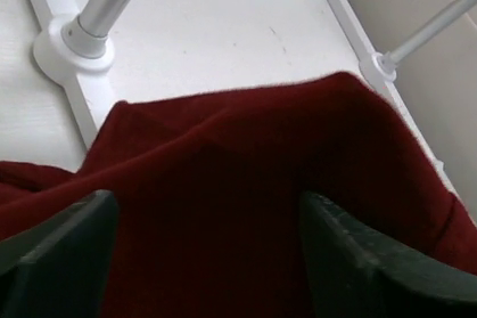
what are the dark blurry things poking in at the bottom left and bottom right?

They look like the gripper's fingers.

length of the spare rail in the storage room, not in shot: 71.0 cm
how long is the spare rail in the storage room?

The spare rail is 71.0 cm long.

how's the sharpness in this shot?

It's fairly soft and blurry overall, especially at the dark shapes along the bottom edge.

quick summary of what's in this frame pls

A dark red piece of fabric fills the lower part of the view, in front of a white surface with white rods and fittings, with dark gripper fingers at the bottom corners.

fingertips to the t-shirt at pixel (230, 156), forward component along the gripper's axis only? Roughly is fine.

0.01 meters.

How far should you strafe to line up with the t-shirt at pixel (230, 156)? Roughly is fine.

Right by 0.01 meters.

